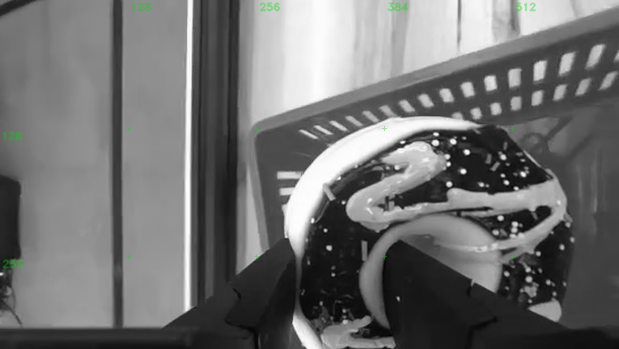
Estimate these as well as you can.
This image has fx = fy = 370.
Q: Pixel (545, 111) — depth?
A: 0.145m
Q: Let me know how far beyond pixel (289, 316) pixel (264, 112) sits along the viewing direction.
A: 0.130m
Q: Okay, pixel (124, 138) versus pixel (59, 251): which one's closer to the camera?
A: pixel (124, 138)
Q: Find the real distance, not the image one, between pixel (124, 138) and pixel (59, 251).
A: 0.810m
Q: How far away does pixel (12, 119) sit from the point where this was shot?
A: 2.190m
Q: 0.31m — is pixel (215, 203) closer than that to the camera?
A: yes
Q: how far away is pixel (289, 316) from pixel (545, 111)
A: 0.129m
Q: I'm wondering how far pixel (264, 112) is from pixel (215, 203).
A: 0.062m
